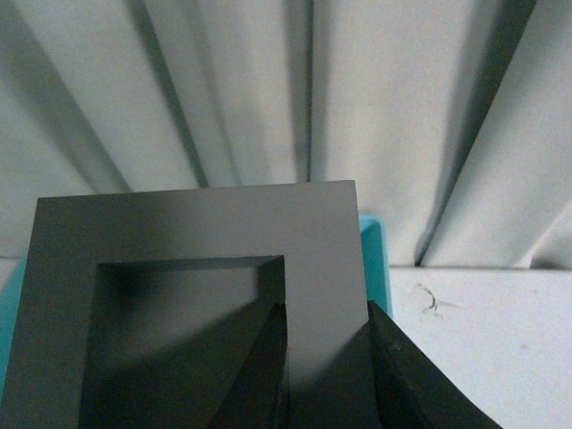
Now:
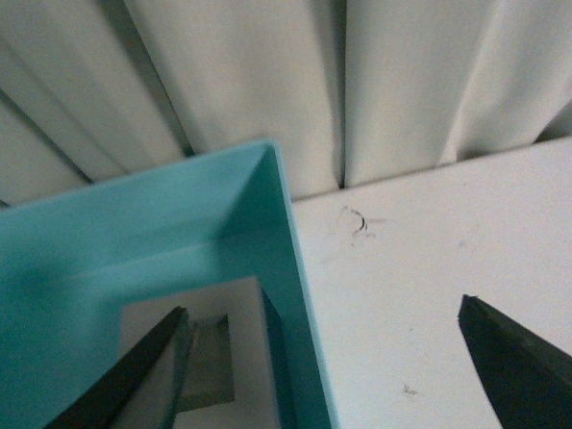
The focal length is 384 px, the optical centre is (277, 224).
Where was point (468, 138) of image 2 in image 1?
[547, 251]
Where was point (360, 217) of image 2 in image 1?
[432, 297]
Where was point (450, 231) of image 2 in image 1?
[514, 331]
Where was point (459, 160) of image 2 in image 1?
[532, 267]
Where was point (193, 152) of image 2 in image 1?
hidden
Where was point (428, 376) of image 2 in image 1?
out of view
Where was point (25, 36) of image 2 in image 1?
[233, 109]
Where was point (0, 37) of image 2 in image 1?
[215, 106]
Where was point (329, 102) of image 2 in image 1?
[434, 197]
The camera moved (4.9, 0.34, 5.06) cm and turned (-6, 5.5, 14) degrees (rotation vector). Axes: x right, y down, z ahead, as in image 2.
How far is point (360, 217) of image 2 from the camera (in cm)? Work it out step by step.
In image 1: (432, 297)
Lens distortion: small
Without the rotation = (432, 297) rotated by (6, -5.5, -14) degrees = (397, 221)
Shift in x = 397 - 360 = 37 px
Pixels from centre = 397 - 277 = 120 px
Depth = (focal length · move right - pixels from centre · move ahead) / shift = (384 · 4.9 - 120 · 5.06) / 37 = (1881.6 - 607.2) / 37 = 1274.4 / 37 = 34.4 cm
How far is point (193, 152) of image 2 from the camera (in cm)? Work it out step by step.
In image 1: hidden, so can't triangulate
Depth by eye ≈ 28.3 cm
